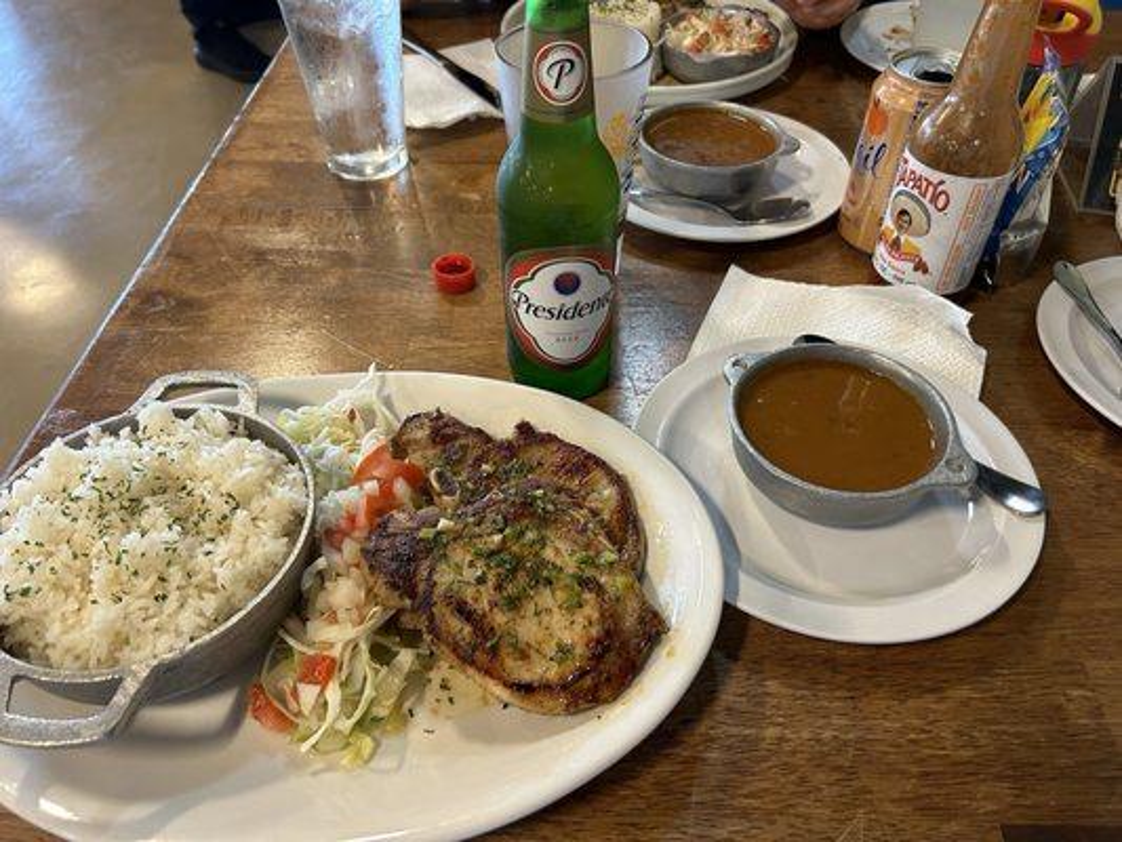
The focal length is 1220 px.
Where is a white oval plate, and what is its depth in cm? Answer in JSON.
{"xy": [847, 563], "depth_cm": 54.1}
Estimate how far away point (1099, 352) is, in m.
0.639
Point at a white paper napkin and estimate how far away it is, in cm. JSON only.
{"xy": [849, 321], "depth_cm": 65.1}
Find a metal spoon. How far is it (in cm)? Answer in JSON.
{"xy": [986, 474], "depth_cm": 56.2}
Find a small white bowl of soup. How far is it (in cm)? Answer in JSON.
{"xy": [843, 434], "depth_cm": 56.0}
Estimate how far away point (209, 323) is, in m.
0.669
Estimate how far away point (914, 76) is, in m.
0.645
